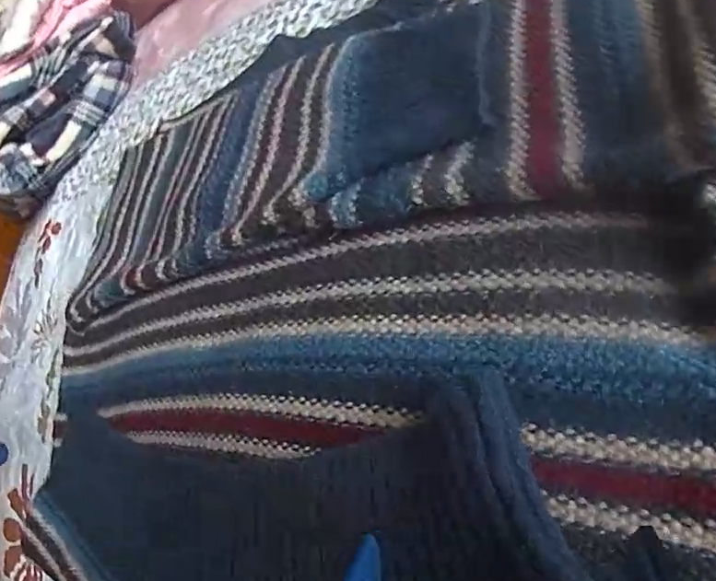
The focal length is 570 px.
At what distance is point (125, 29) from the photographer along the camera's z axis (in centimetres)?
77.4

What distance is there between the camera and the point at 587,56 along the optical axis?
0.695 ft

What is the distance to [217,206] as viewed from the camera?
350 mm

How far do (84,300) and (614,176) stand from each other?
0.434 meters

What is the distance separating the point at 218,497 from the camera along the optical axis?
0.850 ft

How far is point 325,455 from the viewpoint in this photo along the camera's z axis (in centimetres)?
22.6

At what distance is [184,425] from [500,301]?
201 millimetres

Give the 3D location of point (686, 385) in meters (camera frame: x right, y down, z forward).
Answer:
(0.095, 0.026, 0.143)

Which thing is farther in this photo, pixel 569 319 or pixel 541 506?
pixel 569 319

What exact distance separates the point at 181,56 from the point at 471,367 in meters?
0.636

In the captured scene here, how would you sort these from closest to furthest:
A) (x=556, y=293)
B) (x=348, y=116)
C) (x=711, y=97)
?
(x=711, y=97) < (x=556, y=293) < (x=348, y=116)

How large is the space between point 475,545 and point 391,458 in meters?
0.054

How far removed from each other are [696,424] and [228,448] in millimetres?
220

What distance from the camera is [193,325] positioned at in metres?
0.344

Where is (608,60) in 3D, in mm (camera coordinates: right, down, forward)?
(94, -98, 202)

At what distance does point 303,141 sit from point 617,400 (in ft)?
0.756

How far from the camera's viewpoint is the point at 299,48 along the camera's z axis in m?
0.414

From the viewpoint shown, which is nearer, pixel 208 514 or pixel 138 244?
pixel 208 514

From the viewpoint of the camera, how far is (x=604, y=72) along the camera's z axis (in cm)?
20.2

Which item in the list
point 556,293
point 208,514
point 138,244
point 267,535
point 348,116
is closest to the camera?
point 556,293

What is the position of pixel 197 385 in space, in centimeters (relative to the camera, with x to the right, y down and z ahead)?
(-9.4, 5.1, 31.7)

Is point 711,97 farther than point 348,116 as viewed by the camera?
No

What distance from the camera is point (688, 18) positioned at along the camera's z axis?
17.1 centimetres
